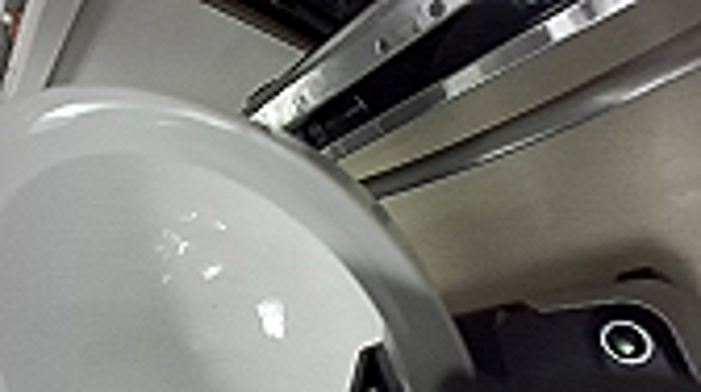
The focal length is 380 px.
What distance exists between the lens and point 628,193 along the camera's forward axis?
0.747 m

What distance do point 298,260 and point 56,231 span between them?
10.2 cm

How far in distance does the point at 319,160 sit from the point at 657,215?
0.839 metres

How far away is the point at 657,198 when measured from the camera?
2.348ft

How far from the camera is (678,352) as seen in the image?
46.3 centimetres

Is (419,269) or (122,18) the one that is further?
(122,18)

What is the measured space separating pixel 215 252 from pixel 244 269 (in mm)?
15

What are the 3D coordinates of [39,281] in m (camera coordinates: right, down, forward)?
(-0.134, 0.037, 0.163)

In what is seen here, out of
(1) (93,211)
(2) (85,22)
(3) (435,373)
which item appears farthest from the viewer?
(2) (85,22)

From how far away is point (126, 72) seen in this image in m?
0.683

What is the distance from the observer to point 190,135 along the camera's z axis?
0.399ft

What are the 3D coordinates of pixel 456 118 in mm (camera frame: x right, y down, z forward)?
(287, -207, 1011)

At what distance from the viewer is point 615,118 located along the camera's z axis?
775 mm

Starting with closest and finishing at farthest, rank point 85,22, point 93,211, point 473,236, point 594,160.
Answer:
point 93,211, point 85,22, point 594,160, point 473,236

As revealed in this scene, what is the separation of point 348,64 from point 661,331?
50.8 cm

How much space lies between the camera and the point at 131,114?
0.404 feet

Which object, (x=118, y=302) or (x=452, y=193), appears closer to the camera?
(x=118, y=302)

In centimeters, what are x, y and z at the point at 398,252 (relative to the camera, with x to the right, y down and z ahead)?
(1.5, 1.7, 11.4)

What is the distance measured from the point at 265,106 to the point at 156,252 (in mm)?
287

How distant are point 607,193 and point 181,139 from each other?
86.7 cm

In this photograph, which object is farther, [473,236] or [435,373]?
[473,236]

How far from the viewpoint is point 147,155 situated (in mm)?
136

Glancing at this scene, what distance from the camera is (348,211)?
0.377ft
